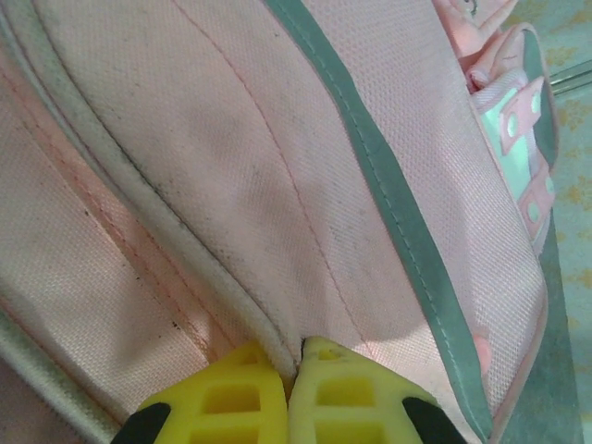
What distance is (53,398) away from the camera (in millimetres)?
71

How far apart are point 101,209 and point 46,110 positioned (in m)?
0.021

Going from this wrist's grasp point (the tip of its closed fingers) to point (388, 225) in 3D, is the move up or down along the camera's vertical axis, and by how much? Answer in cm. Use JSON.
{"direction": "up", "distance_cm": 3.4}

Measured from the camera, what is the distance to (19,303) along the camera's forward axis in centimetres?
7.0

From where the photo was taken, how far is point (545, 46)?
1.853 ft

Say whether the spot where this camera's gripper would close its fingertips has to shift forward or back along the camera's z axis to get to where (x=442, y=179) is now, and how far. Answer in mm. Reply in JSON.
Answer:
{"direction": "forward", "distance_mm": 32}

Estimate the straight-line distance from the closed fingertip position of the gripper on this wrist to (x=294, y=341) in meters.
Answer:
0.015

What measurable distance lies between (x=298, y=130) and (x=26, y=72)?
0.057 m

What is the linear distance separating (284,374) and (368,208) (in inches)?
2.08

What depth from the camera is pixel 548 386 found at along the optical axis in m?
0.458

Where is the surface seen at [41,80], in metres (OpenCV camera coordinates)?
(-0.045, -0.026, 0.065)

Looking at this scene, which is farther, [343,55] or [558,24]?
[558,24]

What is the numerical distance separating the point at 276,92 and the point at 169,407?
71 mm

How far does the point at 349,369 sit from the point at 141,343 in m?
0.045

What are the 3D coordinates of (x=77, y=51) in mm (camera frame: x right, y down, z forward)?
(-40, -32, 67)

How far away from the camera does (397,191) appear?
0.357ft

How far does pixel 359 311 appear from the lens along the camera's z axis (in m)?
0.102

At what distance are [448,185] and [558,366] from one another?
522 millimetres

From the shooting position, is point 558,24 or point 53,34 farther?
point 558,24

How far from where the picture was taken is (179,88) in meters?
0.076

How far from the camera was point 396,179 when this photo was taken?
0.109 meters

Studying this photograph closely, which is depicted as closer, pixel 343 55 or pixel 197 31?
pixel 197 31

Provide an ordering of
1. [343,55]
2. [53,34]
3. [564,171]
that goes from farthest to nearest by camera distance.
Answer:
[564,171] > [343,55] > [53,34]

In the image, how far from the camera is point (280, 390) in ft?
0.221

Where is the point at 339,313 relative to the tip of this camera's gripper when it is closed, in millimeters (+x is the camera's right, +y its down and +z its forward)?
(12, -11, 4)

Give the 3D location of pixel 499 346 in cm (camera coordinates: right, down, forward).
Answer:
(7.8, 4.6, 13.6)

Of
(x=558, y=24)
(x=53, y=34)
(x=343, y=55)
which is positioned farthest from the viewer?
(x=558, y=24)
